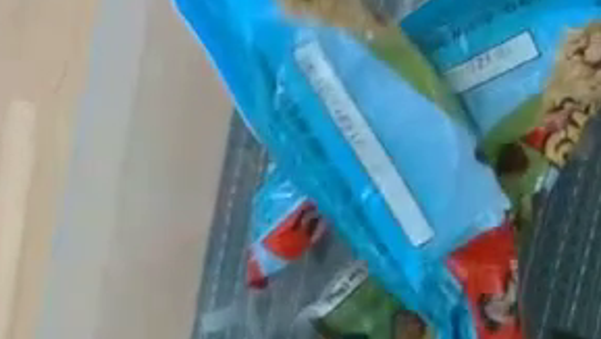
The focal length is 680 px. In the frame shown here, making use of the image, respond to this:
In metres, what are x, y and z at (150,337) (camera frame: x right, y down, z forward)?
(-0.048, 0.055, 0.221)

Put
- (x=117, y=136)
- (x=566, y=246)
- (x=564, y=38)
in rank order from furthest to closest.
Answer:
(x=117, y=136), (x=566, y=246), (x=564, y=38)

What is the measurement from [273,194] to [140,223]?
0.07m

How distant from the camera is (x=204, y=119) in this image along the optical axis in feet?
0.72

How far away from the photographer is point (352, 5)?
0.13m

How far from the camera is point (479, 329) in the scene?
0.432 ft

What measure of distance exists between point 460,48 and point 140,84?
12.3 cm

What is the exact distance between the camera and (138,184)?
0.23 m

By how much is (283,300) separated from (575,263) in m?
0.08

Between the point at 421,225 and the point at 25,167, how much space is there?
0.519ft

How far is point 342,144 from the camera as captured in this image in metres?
0.13

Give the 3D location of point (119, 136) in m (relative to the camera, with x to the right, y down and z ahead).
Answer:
(-0.058, -0.010, 0.229)

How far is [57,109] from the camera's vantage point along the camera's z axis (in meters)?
0.24

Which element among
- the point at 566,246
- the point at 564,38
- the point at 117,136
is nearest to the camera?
the point at 564,38

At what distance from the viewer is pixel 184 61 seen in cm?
22.2

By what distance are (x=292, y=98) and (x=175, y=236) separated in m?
0.10

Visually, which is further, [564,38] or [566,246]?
[566,246]

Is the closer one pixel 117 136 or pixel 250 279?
pixel 250 279

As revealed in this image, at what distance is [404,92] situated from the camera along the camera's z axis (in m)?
0.13

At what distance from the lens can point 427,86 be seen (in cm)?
13.4

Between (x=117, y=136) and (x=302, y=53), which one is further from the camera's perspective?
(x=117, y=136)

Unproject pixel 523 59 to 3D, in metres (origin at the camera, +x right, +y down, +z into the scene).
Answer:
(0.044, -0.022, 0.131)

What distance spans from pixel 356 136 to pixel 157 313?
0.12 m
